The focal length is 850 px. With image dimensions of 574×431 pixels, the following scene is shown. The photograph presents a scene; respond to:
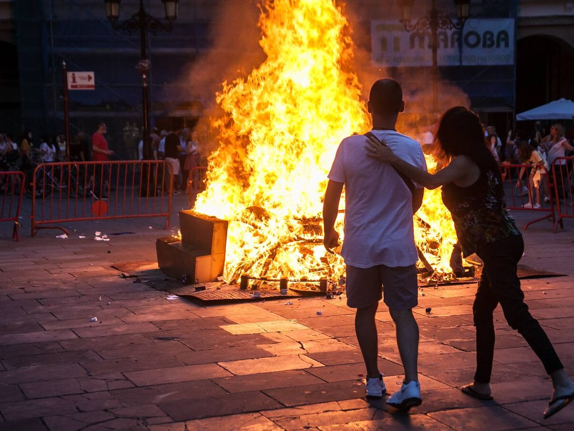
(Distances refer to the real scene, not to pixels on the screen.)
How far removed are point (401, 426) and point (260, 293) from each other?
396 centimetres

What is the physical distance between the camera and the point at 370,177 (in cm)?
484

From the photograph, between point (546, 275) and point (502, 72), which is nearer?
point (546, 275)

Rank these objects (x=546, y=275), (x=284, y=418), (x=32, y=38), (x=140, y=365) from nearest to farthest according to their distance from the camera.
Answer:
1. (x=284, y=418)
2. (x=140, y=365)
3. (x=546, y=275)
4. (x=32, y=38)

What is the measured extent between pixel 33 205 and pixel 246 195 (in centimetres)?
485

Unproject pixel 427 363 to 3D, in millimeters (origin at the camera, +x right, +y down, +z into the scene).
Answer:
(960, 1012, 5796)

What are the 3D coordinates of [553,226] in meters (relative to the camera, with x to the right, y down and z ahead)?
(4.23, 0.18, 13.43)

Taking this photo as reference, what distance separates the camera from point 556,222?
13.4m

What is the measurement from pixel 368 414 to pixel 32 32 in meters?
24.6

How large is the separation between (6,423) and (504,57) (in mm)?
26467

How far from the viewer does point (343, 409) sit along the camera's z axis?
4.84 meters

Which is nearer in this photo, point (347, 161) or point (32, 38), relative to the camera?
point (347, 161)

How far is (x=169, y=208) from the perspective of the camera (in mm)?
14339

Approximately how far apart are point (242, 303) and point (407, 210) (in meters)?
3.51

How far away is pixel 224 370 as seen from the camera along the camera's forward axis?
5684mm

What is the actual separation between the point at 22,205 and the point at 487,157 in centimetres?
1579

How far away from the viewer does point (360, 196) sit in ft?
16.0

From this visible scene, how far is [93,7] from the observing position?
26.9 meters

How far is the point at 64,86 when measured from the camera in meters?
20.3

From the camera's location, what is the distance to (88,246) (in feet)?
39.9

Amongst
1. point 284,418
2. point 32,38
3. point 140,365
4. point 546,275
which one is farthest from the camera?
point 32,38

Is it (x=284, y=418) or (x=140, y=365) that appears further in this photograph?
(x=140, y=365)

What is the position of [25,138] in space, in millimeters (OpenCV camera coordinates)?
(-7482, -2211, 24365)
